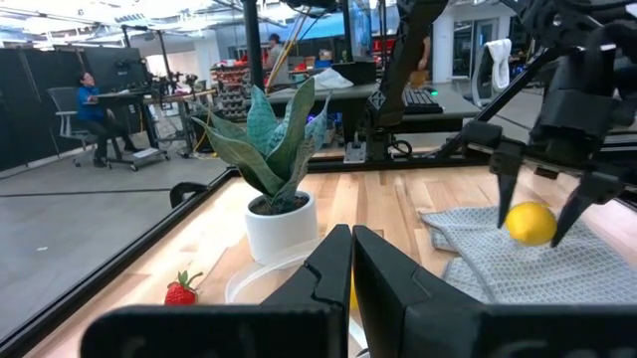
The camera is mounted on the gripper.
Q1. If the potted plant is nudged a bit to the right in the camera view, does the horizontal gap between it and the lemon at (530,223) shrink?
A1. Yes

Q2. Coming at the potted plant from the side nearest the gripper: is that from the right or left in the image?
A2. Right

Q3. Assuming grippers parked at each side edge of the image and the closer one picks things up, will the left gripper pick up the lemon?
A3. No

